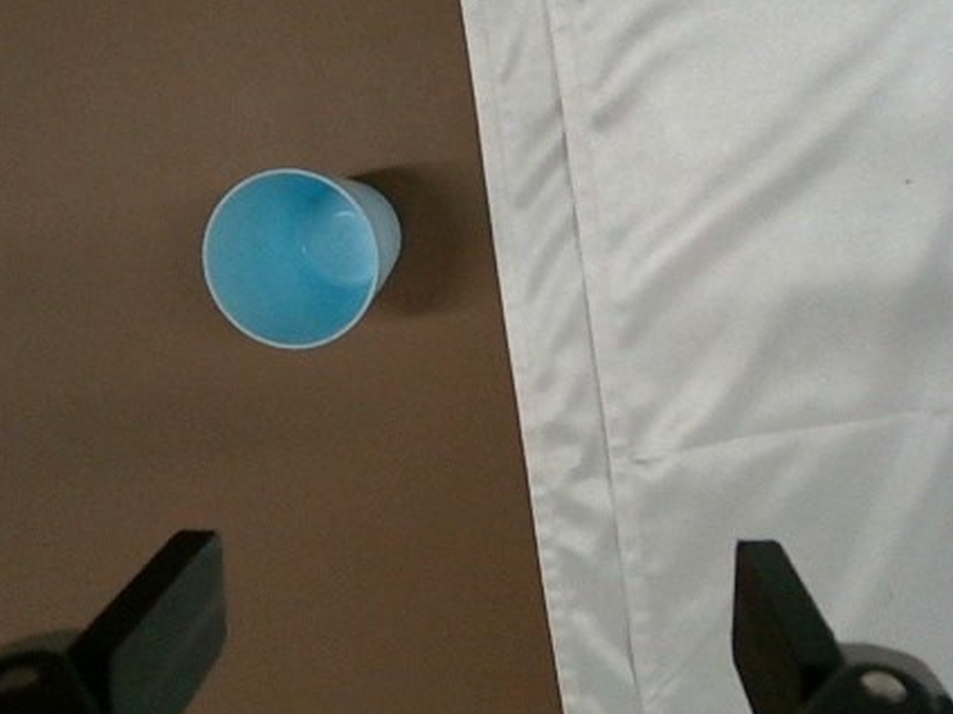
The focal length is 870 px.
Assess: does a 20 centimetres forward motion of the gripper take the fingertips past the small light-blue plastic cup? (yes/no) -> No.
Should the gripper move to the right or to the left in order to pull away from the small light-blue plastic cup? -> Right.
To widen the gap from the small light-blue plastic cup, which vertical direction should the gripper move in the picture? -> Down.
